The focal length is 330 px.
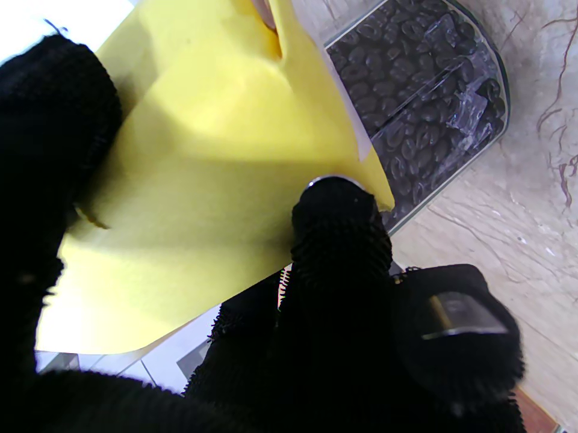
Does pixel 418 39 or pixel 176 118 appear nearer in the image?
pixel 176 118

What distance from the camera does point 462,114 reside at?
5.90 inches

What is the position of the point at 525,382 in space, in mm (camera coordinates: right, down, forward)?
(298, 209, 391)

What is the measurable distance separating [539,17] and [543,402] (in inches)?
18.20

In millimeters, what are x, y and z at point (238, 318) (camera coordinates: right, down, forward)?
(-18, 36, 117)

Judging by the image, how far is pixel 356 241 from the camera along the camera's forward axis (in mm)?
72

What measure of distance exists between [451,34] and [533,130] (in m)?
0.068

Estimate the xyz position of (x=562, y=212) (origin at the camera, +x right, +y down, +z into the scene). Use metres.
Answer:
(0.161, -0.002, 0.185)

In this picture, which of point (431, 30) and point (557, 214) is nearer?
point (431, 30)

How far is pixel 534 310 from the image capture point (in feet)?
0.897

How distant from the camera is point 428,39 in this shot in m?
0.146

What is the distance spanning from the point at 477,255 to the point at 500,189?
0.330 ft

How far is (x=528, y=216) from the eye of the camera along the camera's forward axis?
0.210 m

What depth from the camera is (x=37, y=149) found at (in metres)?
0.065

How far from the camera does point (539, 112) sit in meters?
0.157

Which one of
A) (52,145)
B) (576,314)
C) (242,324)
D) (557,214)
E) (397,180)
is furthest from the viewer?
(576,314)

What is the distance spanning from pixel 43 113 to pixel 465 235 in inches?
11.87

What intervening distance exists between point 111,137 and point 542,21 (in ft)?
0.546

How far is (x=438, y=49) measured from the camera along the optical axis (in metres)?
0.145

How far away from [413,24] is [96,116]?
5.43 inches

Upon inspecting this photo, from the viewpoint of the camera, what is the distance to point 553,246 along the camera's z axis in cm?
20.8

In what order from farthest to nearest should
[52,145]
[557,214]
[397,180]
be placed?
1. [557,214]
2. [397,180]
3. [52,145]

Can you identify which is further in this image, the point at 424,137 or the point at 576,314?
the point at 576,314
